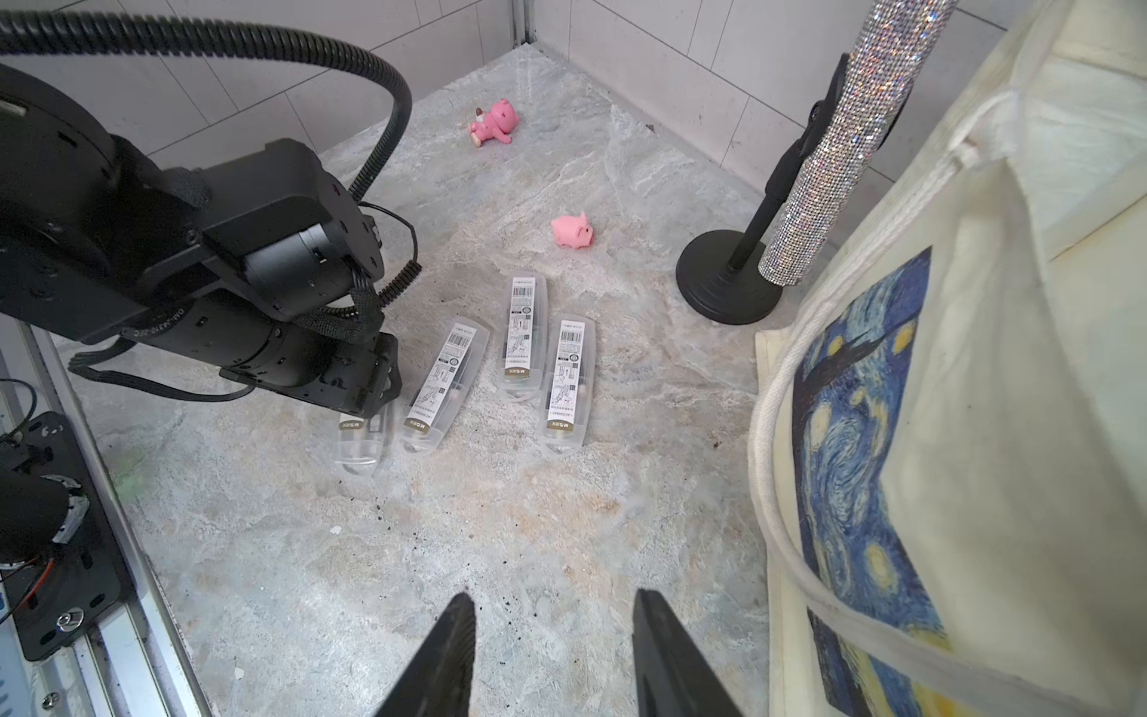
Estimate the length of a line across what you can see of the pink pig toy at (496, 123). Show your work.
Real size ≈ 6.8 cm
Edge pixels: (470, 136), (517, 115)
Apparent size = √((517 - 470)² + (136 - 115)²) = 51 px
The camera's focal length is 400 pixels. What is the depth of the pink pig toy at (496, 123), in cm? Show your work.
Distance from the camera = focal length × real size / apparent size = 400 × 6.8 / 51 = 53.3 cm
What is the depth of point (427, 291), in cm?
46.0
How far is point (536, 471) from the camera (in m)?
0.373
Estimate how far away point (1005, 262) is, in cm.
14.8
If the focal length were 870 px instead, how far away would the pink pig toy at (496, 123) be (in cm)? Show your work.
Distance from the camera = focal length × real size / apparent size = 870 × 6.8 / 51 = 116.0 cm
